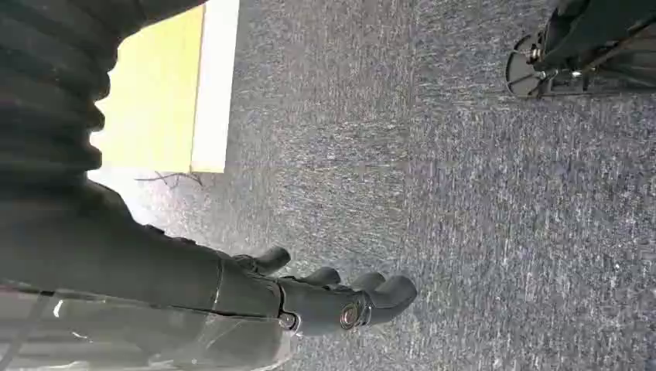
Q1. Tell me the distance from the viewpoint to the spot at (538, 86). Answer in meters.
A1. About 0.64 m

